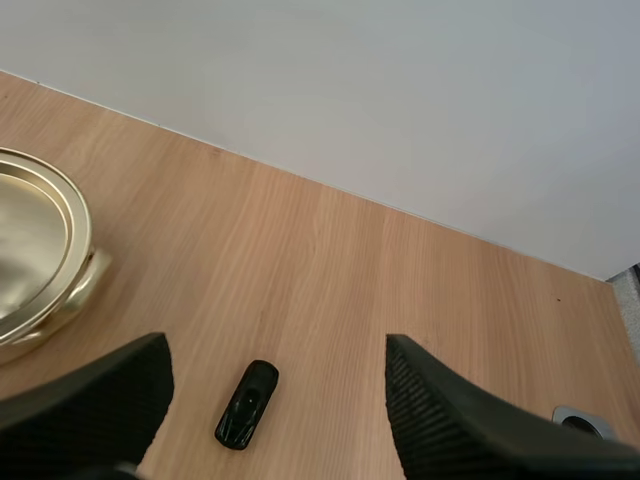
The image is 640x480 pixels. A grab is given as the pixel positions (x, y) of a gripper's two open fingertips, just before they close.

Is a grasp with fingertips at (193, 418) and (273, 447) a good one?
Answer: Yes

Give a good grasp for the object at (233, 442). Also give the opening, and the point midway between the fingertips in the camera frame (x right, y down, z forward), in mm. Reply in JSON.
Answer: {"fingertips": [[219, 391], [274, 418]], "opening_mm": 49, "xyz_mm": [-60, 129, 309]}

